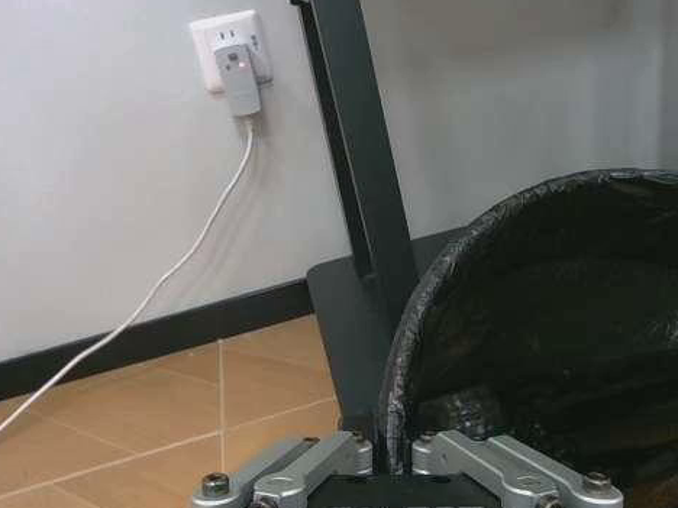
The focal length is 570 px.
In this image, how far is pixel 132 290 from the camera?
83.6 centimetres

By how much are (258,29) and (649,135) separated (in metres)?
0.629

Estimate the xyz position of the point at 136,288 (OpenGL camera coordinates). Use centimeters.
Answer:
(-29.3, -5.2, -83.6)

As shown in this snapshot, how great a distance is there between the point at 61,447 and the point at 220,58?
0.525 metres

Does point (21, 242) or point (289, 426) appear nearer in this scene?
point (289, 426)

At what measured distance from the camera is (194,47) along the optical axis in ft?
2.445

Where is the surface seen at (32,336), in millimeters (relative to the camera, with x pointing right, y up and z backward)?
(-444, -121, -831)

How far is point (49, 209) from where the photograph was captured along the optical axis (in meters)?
0.778

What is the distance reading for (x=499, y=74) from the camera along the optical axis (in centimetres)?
83.3

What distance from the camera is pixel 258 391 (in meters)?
0.730

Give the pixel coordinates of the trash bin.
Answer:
(587,316)

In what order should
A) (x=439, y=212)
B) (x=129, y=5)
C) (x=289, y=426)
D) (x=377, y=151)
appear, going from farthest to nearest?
(x=439, y=212), (x=129, y=5), (x=289, y=426), (x=377, y=151)

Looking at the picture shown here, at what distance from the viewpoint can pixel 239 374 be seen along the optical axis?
78.1cm

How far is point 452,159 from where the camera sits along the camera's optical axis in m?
0.864

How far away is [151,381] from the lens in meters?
0.810

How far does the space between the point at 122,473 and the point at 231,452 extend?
126 mm

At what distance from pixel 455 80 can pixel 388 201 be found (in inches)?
14.32

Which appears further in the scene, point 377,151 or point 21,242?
point 21,242
